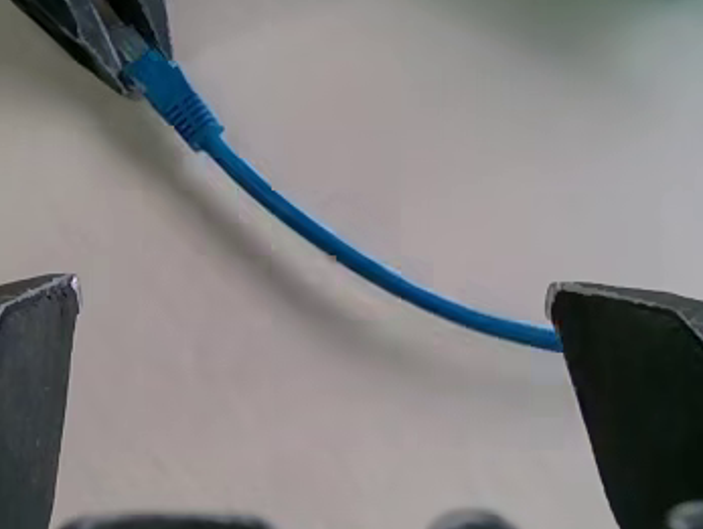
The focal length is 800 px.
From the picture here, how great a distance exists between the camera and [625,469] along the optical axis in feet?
0.296

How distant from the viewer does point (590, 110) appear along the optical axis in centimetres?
24.7

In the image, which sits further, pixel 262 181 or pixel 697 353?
pixel 262 181

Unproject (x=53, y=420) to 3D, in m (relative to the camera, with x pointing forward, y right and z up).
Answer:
(0.088, -0.034, -0.018)

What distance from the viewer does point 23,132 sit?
0.680ft

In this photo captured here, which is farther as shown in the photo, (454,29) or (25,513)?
(454,29)

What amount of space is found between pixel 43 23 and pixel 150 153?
0.044 metres

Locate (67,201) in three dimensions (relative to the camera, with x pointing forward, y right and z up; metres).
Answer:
(0.202, -0.074, 0.016)

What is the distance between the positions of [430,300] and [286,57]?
0.281 feet

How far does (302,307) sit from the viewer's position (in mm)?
201

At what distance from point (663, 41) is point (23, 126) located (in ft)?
0.646

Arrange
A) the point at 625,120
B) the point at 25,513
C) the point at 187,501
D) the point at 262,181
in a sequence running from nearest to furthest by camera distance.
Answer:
the point at 25,513 → the point at 187,501 → the point at 262,181 → the point at 625,120

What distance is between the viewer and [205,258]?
202 mm

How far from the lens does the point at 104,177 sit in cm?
20.6

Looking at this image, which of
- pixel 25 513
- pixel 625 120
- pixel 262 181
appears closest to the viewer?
pixel 25 513

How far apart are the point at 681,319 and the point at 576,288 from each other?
0.022 meters

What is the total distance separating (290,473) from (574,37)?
0.537 feet

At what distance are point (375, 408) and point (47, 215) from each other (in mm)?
96

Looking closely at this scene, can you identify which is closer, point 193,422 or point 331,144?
point 193,422

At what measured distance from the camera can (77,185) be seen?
20.4 cm

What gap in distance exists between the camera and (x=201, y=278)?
200 mm

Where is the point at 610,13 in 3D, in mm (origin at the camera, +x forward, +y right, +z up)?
(266, 82, 80)

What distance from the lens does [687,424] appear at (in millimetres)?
78
